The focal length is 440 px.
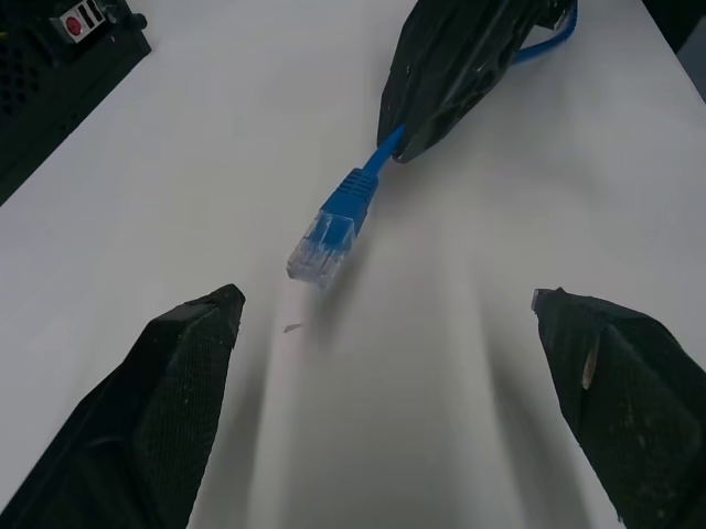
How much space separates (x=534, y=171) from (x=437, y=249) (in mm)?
57

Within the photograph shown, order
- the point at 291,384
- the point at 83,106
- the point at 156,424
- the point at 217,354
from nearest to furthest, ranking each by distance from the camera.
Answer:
the point at 156,424
the point at 217,354
the point at 291,384
the point at 83,106

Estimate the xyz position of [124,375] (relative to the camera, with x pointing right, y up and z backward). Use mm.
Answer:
(-35, -16, -65)

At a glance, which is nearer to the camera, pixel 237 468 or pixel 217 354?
pixel 217 354

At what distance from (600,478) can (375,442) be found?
0.07 m

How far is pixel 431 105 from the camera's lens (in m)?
0.13

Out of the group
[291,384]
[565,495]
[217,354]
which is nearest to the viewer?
[217,354]

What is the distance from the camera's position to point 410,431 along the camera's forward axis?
130 millimetres

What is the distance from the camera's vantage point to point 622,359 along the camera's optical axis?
6.8 cm

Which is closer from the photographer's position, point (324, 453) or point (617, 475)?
point (617, 475)

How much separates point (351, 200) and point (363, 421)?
68 millimetres

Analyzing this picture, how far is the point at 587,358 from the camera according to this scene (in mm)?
78

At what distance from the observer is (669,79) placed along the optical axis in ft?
0.68

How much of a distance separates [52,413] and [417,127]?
0.16 metres

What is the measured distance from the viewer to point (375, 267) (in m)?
0.17

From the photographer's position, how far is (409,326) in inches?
5.90

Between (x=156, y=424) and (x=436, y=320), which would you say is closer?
(x=156, y=424)

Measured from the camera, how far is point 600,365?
7.4 centimetres

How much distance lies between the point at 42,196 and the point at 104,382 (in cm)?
21.5

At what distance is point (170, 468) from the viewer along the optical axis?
0.07 m

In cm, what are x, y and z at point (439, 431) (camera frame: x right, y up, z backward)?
(2.6, -4.8, -12.9)

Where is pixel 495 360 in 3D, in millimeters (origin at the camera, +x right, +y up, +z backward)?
(46, -30, -139)

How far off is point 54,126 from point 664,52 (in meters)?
0.34
